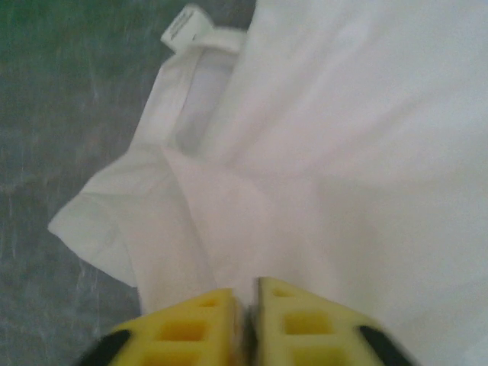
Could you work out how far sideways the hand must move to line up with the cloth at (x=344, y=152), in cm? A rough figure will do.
My estimate is 4 cm to the right.
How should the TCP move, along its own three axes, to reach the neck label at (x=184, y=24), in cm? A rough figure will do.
You'd move 3 cm to the left, 8 cm up and 12 cm forward.
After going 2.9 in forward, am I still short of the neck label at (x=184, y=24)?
Yep
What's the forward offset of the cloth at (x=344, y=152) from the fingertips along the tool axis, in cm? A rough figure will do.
6 cm ahead.
